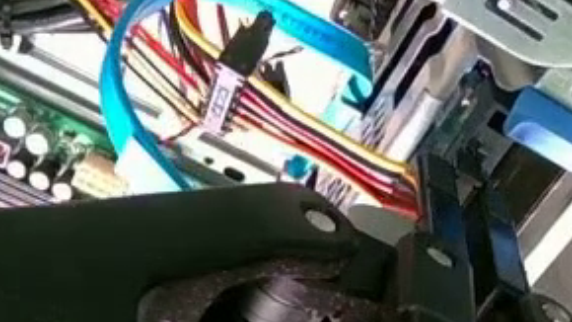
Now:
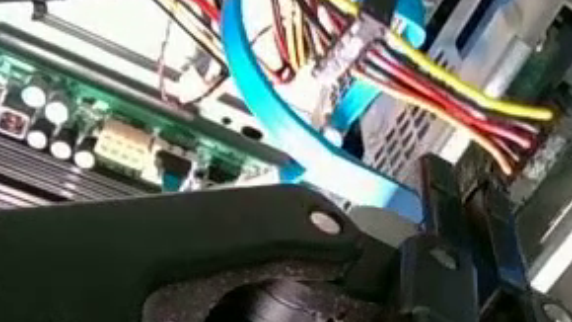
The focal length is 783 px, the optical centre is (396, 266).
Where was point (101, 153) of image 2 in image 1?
[78, 185]
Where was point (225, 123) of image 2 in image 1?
[207, 163]
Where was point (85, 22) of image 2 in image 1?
[70, 56]
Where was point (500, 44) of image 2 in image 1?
[414, 97]
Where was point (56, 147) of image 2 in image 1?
[34, 177]
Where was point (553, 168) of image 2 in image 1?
hidden
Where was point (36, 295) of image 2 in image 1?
on the gripper
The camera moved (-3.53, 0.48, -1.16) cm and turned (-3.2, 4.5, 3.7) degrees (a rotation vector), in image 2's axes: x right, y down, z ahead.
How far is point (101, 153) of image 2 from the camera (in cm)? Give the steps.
Same point in image 1: (78, 185)
Lens distortion: small
With the camera's turn undone = (78, 185) rotated by (3.2, -4.5, -3.7) degrees = (-5, 160)
Disparity in x = -5 - 101 = -106 px
Pixels from centre = -5 - 396 = -401 px
Depth = (focal length * move right - pixels from centre * move ahead) / disparity = (783 * (-3.53) - (-401) * (-1.16)) / (-106) = (-2763.99 - 465.16) / (-106) = -3229.15 / (-106) = 30.5 cm
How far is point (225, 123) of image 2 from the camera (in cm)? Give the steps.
Same point in image 1: (207, 163)
Lens distortion: small
With the camera's turn undone = (207, 163) rotated by (3.2, -4.5, -3.7) degrees = (131, 130)
Disparity in x = 131 - 225 = -94 px
Pixels from centre = 131 - 396 = -265 px
Depth = (focal length * move right - pixels from centre * move ahead) / disparity = (783 * (-3.53) - (-265) * (-1.16)) / (-94) = (-2763.99 - 307.4) / (-94) = -3071.39 / (-94) = 32.7 cm
